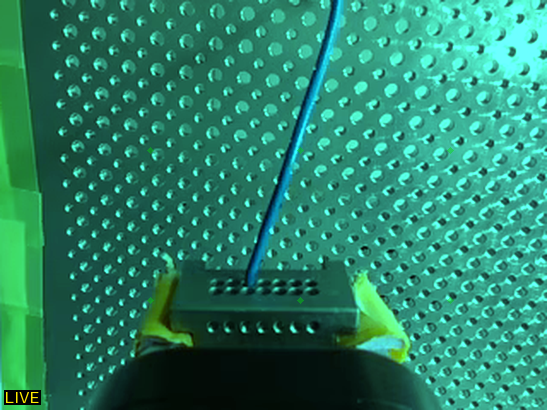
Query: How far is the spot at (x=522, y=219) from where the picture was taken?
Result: 37.7 cm
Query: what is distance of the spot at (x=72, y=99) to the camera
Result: 36.6 cm
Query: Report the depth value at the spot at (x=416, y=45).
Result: 34.2 cm
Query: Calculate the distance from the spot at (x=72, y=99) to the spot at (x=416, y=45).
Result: 23.9 cm
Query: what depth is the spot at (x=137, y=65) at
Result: 35.5 cm
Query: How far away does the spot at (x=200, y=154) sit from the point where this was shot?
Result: 37.4 cm
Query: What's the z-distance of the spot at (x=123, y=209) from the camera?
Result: 39.4 cm
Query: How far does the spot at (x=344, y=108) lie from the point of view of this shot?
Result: 35.7 cm
